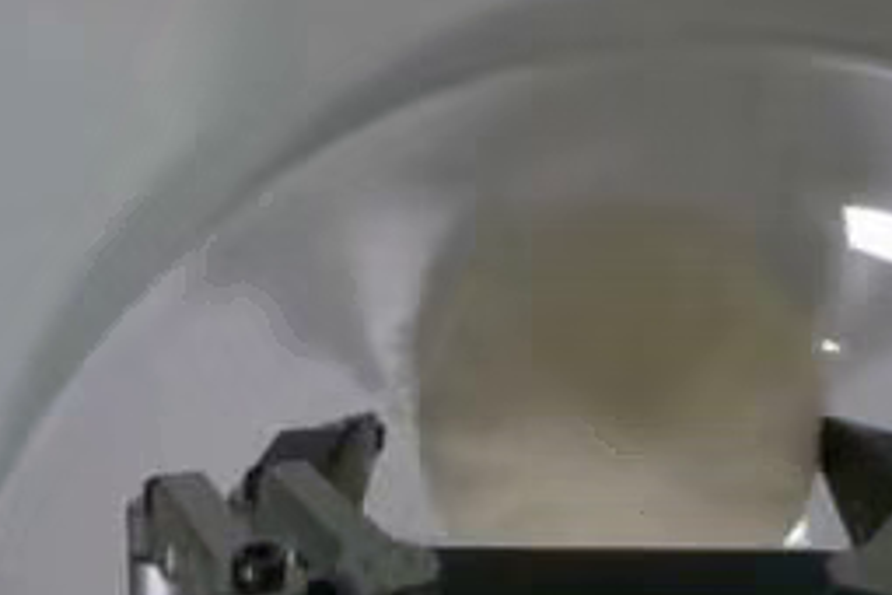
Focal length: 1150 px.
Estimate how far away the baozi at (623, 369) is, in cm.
23.7
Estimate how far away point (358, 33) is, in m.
0.25
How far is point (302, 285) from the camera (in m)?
0.23
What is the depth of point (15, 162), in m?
0.25
